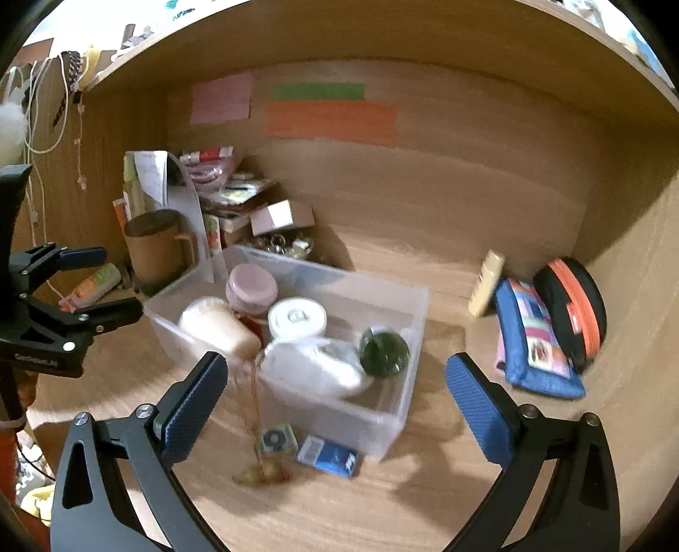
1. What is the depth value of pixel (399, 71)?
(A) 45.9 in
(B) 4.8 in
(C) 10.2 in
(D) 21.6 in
(C)
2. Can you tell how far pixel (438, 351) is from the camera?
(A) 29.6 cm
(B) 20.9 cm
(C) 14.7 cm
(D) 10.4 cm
(A)
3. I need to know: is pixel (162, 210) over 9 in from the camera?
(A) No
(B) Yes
(B)
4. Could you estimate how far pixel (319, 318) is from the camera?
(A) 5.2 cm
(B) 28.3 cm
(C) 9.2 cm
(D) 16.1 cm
(B)
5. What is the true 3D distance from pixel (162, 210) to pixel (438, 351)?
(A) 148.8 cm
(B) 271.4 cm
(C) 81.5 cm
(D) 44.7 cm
(D)
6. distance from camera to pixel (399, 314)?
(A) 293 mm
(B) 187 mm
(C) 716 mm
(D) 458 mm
(A)
